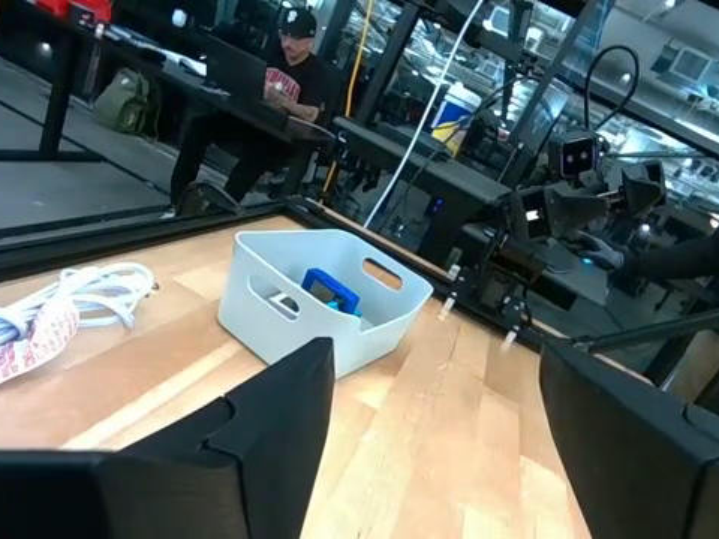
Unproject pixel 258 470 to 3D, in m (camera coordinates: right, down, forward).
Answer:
(-0.013, 0.027, 0.065)

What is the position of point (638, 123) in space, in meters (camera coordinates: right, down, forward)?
(1.945, -1.017, 3.241)

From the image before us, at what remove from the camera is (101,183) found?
2627 millimetres

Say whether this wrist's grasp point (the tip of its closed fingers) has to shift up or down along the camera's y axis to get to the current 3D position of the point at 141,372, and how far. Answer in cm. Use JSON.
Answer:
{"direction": "down", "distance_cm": 5.1}

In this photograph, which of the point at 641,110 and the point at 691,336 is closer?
the point at 691,336

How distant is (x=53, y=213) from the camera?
2.138 metres

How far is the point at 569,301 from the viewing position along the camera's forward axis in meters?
1.036

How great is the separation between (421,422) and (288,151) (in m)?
1.859

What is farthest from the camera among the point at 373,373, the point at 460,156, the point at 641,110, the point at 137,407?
the point at 641,110

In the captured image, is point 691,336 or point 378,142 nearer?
point 691,336

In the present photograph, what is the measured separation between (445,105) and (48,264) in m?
1.178

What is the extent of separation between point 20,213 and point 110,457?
240.9 centimetres

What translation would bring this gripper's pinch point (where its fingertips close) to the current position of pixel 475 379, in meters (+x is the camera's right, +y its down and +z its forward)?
(0.121, 0.110, 0.458)

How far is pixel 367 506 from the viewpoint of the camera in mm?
322

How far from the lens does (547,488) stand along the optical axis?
42.5 cm

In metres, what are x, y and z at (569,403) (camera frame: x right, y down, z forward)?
(0.039, 0.025, 0.088)

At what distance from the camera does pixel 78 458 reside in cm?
3.6

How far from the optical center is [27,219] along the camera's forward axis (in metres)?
2.018

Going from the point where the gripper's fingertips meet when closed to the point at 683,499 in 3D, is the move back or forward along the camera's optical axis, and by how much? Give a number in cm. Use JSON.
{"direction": "back", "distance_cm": 5.1}

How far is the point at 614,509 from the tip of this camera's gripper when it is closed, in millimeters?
46

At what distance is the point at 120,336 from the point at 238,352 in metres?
0.091

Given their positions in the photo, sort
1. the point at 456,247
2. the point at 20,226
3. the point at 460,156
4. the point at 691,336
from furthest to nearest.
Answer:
1. the point at 20,226
2. the point at 460,156
3. the point at 456,247
4. the point at 691,336

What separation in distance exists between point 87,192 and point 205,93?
3.148ft

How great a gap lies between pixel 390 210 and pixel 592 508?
3.447ft

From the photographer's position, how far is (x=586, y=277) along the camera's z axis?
1.131m

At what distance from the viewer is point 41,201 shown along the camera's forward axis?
2.180 meters

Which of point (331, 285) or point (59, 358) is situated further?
point (331, 285)
